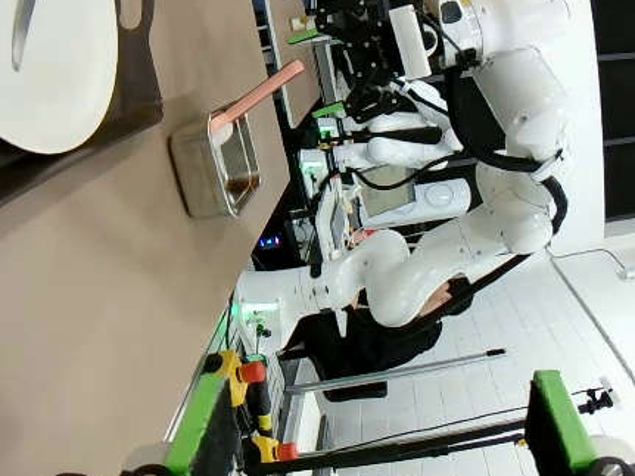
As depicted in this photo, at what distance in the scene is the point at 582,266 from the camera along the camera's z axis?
14.606ft

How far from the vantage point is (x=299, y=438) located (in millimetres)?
1292

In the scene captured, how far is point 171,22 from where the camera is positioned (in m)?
0.647

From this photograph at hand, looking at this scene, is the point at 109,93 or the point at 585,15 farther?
the point at 585,15

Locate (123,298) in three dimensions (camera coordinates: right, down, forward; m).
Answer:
(-0.172, 0.053, 0.449)

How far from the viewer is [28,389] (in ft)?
0.993

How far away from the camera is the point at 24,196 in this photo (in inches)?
13.16

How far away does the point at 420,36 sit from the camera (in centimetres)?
52.9

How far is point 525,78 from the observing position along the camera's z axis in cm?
59.6

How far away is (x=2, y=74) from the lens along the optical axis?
0.299m

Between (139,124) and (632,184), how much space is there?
5276 mm

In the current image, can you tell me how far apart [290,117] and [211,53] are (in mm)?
1351

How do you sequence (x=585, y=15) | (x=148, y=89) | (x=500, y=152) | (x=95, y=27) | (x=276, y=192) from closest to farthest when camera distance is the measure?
(x=95, y=27) → (x=148, y=89) → (x=500, y=152) → (x=276, y=192) → (x=585, y=15)

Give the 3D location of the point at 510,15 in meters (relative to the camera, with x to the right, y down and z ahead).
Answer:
(0.223, -0.264, 0.566)

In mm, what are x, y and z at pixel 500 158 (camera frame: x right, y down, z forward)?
(231, -102, 649)

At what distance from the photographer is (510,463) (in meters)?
2.757

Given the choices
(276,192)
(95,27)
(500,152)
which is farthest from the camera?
(276,192)

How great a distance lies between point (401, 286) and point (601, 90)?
4.369 meters

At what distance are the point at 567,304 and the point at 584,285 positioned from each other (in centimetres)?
30.9

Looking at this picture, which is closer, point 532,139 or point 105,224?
point 105,224

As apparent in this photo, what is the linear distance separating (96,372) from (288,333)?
32.53 inches

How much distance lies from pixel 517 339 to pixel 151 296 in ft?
12.429

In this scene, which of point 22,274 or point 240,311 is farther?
point 240,311
